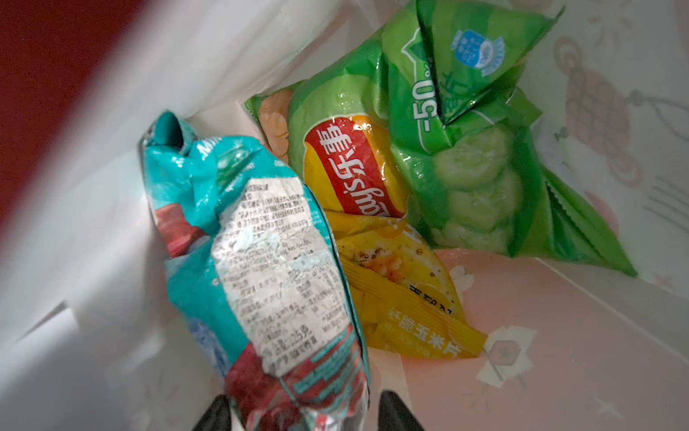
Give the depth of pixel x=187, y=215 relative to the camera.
Close to 10.0 cm.
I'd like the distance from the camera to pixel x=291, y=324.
Approximately 8.4 cm.
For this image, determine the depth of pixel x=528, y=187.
I'd say 15.9 cm.
